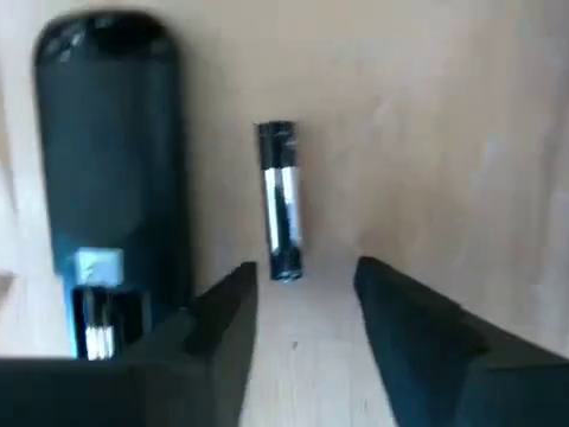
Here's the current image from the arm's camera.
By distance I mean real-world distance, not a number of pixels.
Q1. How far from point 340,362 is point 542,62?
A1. 0.094 m

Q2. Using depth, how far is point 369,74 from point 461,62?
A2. 0.022 m

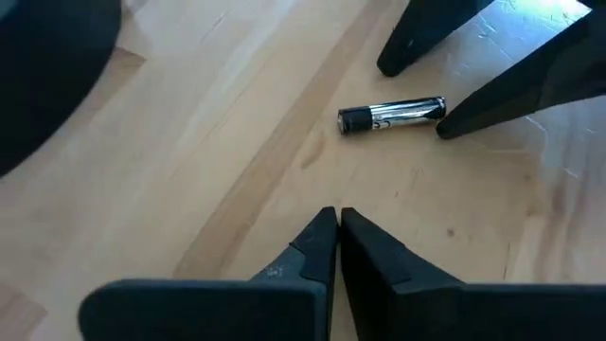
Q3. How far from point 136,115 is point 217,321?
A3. 0.116 m

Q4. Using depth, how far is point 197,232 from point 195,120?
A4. 0.046 m

